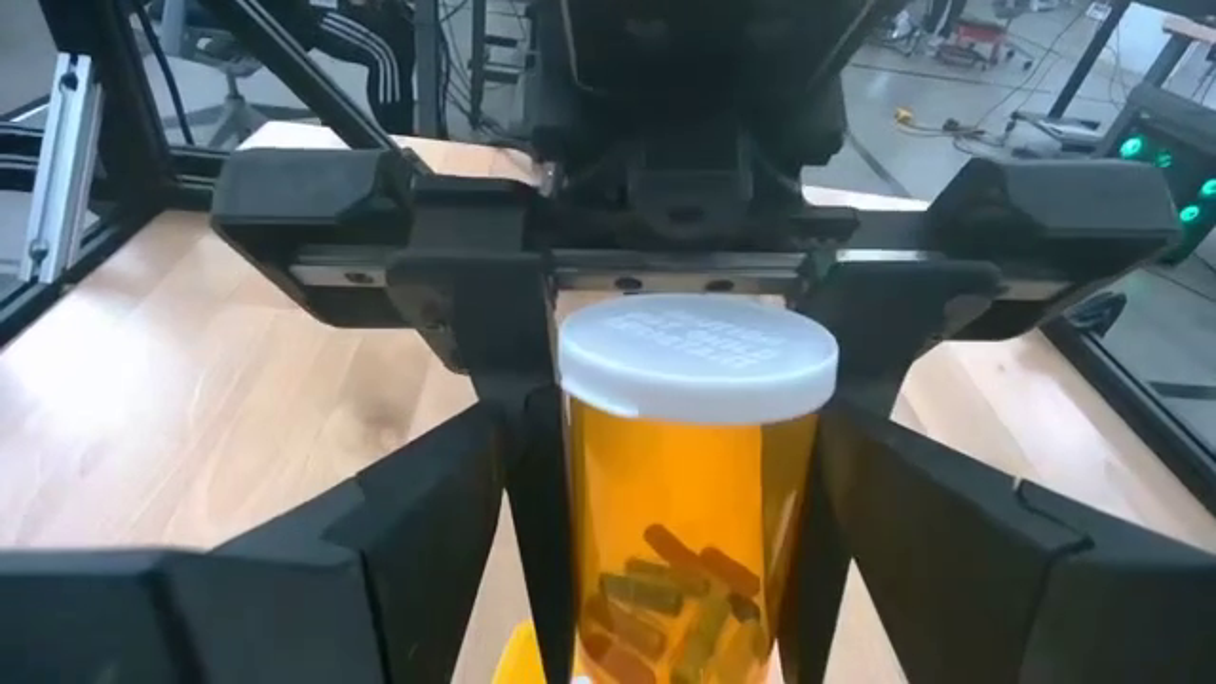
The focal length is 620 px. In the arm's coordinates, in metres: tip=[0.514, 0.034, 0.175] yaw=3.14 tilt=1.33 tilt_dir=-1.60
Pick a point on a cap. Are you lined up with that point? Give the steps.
Cap: pixel (698, 358)
Spot straight below the gripper: (666, 446)
Offset right in the image ~ -0.001 m
Offset up in the image ~ -0.007 m (measured in the arm's xy plane; from this camera angle, the point appears above the landing spot)
Image right, in the arm's axes = (cos(yaw), sin(yaw)) = (cos(3.14), sin(3.14)) = (-1.000, 0.002)
Image up, in the arm's axes = (-sin(yaw), cos(yaw)) = (-0.002, -1.000)
Move = offset right * image right + offset up * image up = -0.001 * (-1.000, 0.002) + (-0.007) * (-0.002, -1.000) = (0.001, 0.007) m
Target = tip + move = (0.514, 0.034) + (0.001, 0.007) = (0.515, 0.041) m
Distance to move = sqrt(0.001**2 + 0.007**2) = 0.007 m
Lined up (within 0.02 m)? 0.007 < 0.02, so yes
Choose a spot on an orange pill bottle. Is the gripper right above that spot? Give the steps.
Orange pill bottle: pixel (688, 513)
Spot straight below the gripper: (666, 446)
Offset right in the image ~ 0.000 m
Offset up in the image ~ -0.020 m
Image right, in the arm's axes = (cos(yaw), sin(yaw)) = (cos(3.14), sin(3.14)) = (-1.000, 0.002)
Image up, in the arm's axes = (-sin(yaw), cos(yaw)) = (-0.002, -1.000)
Move = offset right * image right + offset up * image up = 0.000 * (-1.000, 0.002) + (-0.020) * (-0.002, -1.000) = (0.000, 0.020) m
Target = tip + move = (0.514, 0.034) + (0.000, 0.020) = (0.514, 0.054) m
Distance to move = sqrt(0.000**2 + 0.020**2) = 0.02000 m
Lined up (within 0.02 m)? 0.02000 >= 0.02, so no
